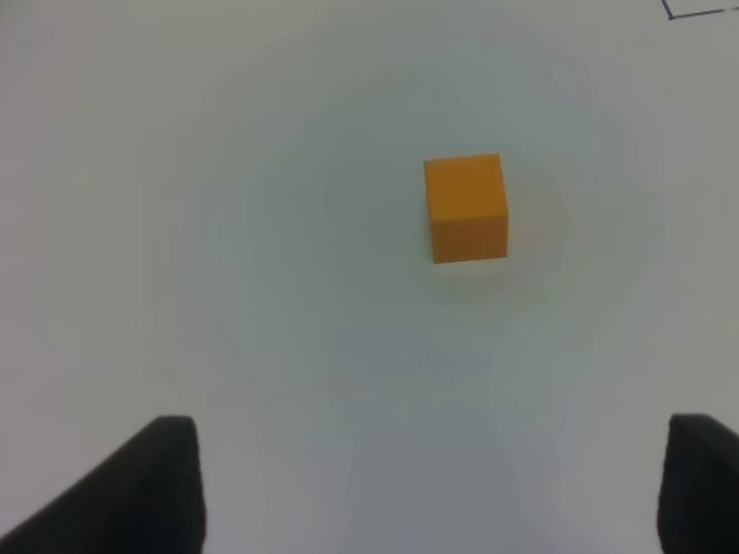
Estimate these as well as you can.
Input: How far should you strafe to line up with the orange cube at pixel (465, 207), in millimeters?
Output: 21mm right.
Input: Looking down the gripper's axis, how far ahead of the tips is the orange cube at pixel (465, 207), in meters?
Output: 0.258m.
